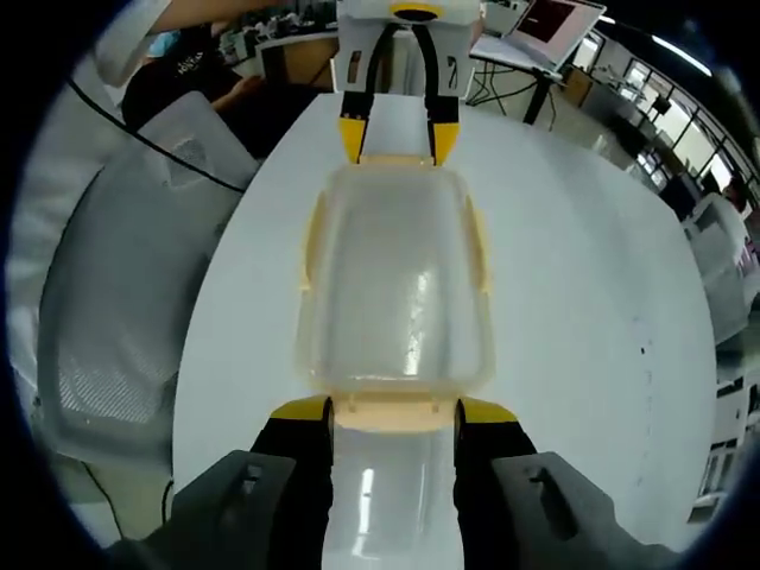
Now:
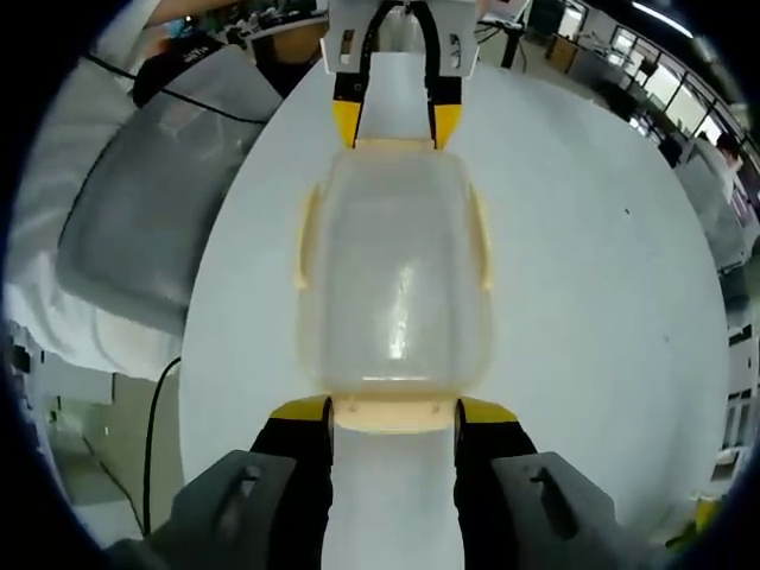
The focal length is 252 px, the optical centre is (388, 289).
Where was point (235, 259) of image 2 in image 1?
[207, 426]
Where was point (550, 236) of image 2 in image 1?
[546, 427]
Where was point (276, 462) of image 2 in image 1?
on the gripper
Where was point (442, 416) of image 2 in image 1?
moved
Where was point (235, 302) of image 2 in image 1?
hidden
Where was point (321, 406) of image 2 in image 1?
on the gripper
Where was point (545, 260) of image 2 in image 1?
hidden
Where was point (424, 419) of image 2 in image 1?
moved
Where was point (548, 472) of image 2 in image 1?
on the gripper
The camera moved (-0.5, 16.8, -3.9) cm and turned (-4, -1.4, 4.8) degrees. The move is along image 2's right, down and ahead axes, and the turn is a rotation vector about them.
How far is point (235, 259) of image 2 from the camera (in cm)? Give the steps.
In image 1: (207, 426)
Lens distortion: too large to triangulate
Estimated depth ~ 22.5 cm
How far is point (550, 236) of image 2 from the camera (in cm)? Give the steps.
In image 1: (546, 427)
Lens distortion: too large to triangulate
Estimated depth ~ 23.0 cm
